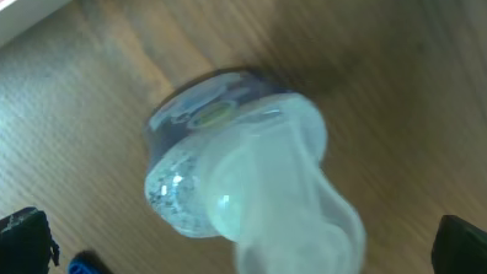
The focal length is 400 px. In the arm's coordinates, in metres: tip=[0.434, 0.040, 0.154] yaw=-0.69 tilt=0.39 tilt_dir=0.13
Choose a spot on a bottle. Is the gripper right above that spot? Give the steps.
Bottle: pixel (237, 187)
Where the gripper would land: (204, 188)
Offset right in the image ≈ 0.008 m
Offset up in the image ≈ 0.003 m
Image right, in the arm's axes = (cos(yaw), sin(yaw)) = (cos(-0.69), sin(-0.69)) = (0.771, -0.637)
Image up, in the arm's axes = (-sin(yaw), cos(yaw)) = (0.637, 0.771)
Move = offset right · image right + offset up · image up = 0.008 · (0.771, -0.637) + 0.003 · (0.637, 0.771) = (0.008, -0.003) m
New position = tip + move = (0.434, 0.040) + (0.008, -0.003) = (0.442, 0.037) m
Distance to move = √(0.008² + (-0.003)²) = 0.009 m
Lined up (within 0.02 m)? 0.009 < 0.02, so yes
